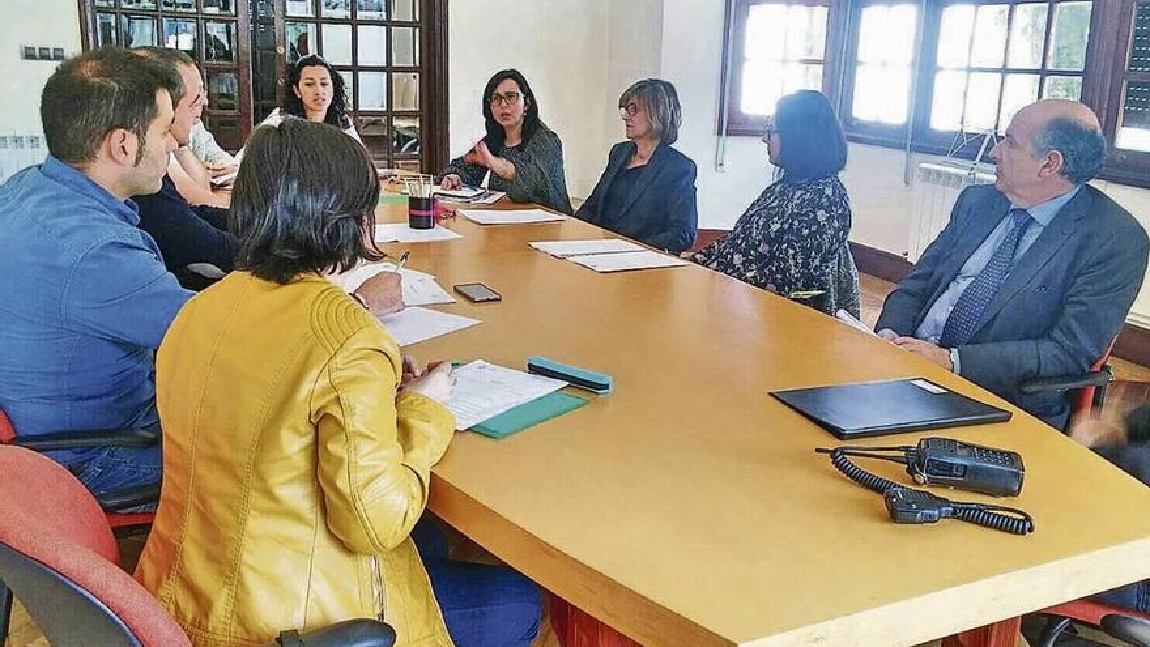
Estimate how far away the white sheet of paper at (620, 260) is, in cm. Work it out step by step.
Endpoints: (568, 258), (687, 264)
True span ≈ 33.3 cm
Span in pixels = sqrt((687 - 568)^2 + (264 - 258)^2) = 119 px
Focal length ≈ 1000 px
Depth = focal length * true span / span in pixels = 1000 * 33.3 / 119 = 279.8 cm
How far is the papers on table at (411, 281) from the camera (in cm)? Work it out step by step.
Endpoints: (333, 275), (455, 302)
True span ≈ 30.1 cm
Span in pixels = sqrt((455 - 333)^2 + (302 - 275)^2) = 125 px
Depth = focal length * true span / span in pixels = 1000 * 30.1 / 125 = 240.8 cm
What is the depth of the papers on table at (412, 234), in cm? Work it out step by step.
Endpoints: (375, 235), (461, 235)
True span ≈ 27.1 cm
Span in pixels = 461 - 375 = 86 px
Depth = focal length * true span / span in pixels = 1000 * 27.1 / 86 = 315.1 cm
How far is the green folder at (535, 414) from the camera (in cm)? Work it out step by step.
Endpoints: (479, 434), (578, 395)
True span ≈ 16.6 cm
Span in pixels = sqrt((578 - 479)^2 + (434 - 395)^2) = 106 px
Depth = focal length * true span / span in pixels = 1000 * 16.6 / 106 = 156.6 cm
